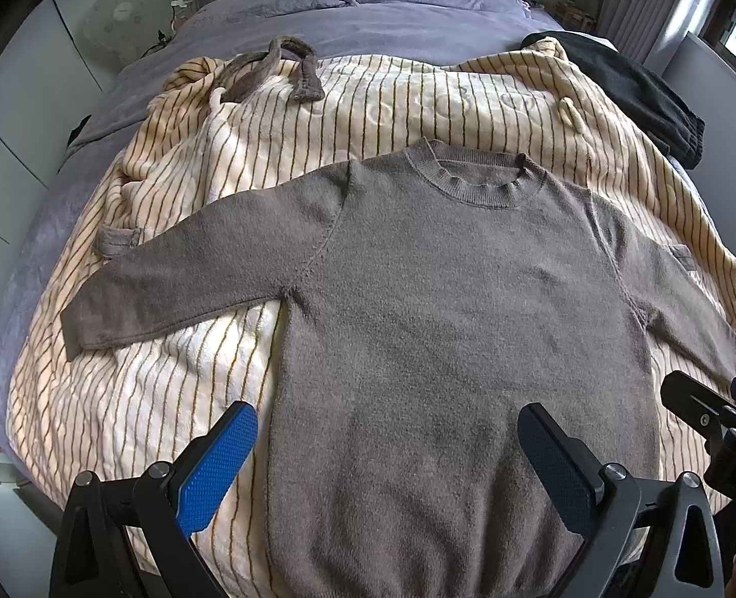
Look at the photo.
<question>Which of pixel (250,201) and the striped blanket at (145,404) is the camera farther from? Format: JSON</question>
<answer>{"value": "pixel (250,201)"}</answer>
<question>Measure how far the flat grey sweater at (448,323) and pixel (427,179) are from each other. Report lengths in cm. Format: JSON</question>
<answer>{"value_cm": 17.0}</answer>
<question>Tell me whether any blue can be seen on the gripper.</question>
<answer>Yes, there is blue on it</answer>
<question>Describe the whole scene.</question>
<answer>A grey-brown long-sleeved sweater lies spread out on cream striped fabric on top of a bed with grey-purple bedding. A dark piece of fabric lies at the upper right. Black gripper fingers, with blue visible on the left one, reach in from the bottom of the view.</answer>
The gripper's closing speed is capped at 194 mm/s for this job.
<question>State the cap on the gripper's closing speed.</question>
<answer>194 mm/s</answer>
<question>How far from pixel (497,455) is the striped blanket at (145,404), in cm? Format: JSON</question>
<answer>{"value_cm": 33.9}</answer>
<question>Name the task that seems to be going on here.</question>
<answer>Probably folding a sweater</answer>
